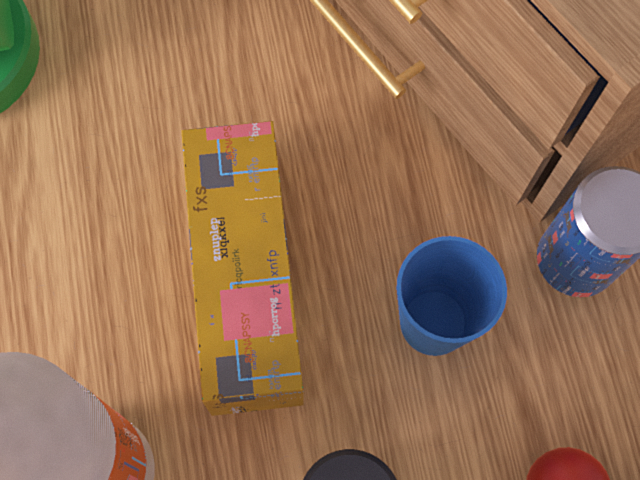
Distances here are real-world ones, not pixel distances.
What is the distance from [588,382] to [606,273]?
99mm

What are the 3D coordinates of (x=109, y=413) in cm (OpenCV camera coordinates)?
(-13.0, 10.7, 59.1)

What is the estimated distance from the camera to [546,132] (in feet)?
2.171

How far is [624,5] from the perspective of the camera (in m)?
0.584

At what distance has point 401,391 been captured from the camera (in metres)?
0.748

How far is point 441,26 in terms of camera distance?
69.8 centimetres

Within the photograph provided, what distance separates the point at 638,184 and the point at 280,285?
26.4 cm

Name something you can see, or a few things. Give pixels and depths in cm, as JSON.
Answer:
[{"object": "box", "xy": [241, 270], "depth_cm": 70.3}, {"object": "cup", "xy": [449, 294], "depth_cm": 76.5}]

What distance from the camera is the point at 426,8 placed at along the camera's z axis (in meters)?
0.700

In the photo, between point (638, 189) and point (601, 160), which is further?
point (601, 160)

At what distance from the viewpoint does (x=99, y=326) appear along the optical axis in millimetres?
761

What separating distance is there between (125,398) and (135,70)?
0.285 meters

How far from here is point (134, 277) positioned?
77.4cm

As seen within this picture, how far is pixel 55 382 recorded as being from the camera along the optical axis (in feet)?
1.647

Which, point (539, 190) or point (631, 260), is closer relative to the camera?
point (631, 260)

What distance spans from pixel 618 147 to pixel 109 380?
43.3cm

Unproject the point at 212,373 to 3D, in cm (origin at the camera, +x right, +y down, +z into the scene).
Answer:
(-7.6, 9.4, 67.8)

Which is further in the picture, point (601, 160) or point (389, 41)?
point (389, 41)
